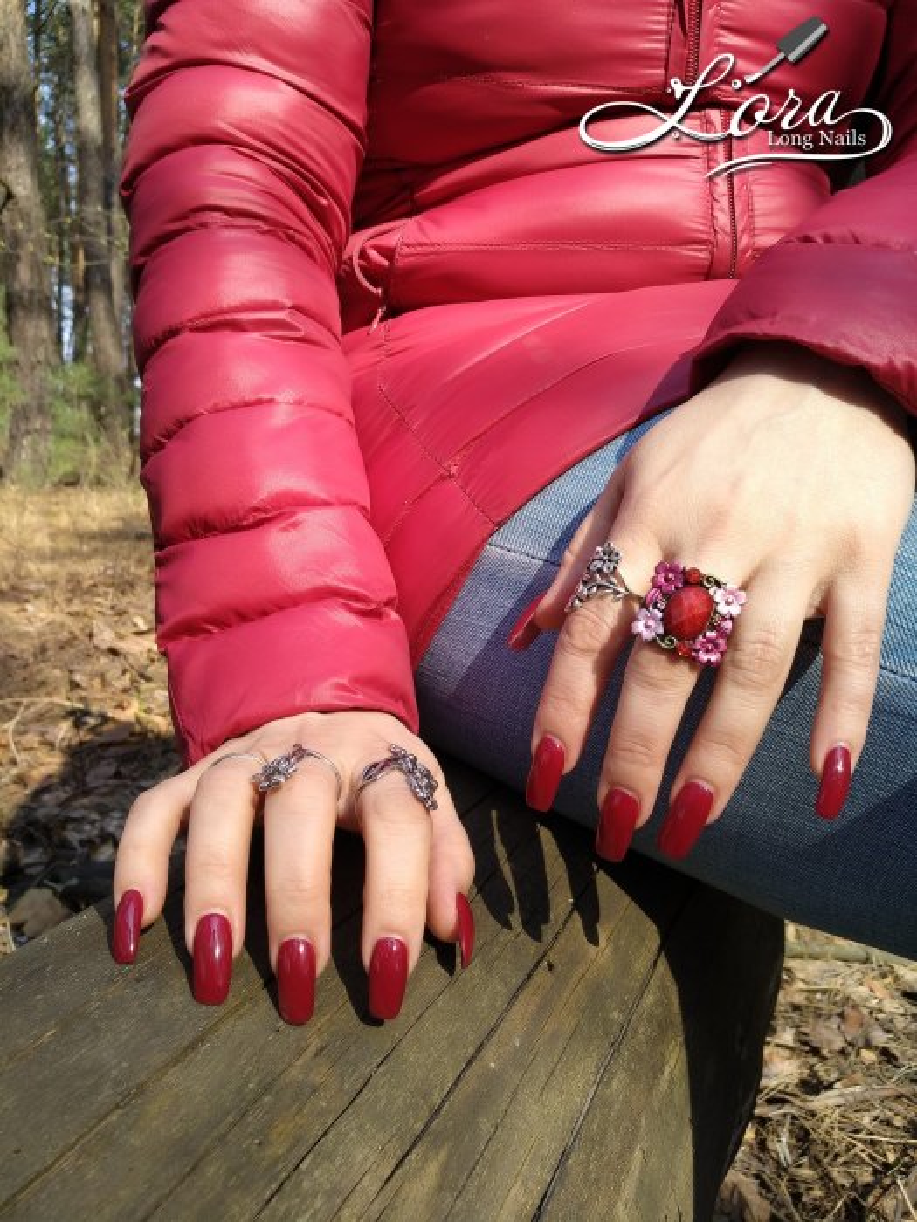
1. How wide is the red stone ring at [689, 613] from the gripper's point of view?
roughly 2.2 centimeters
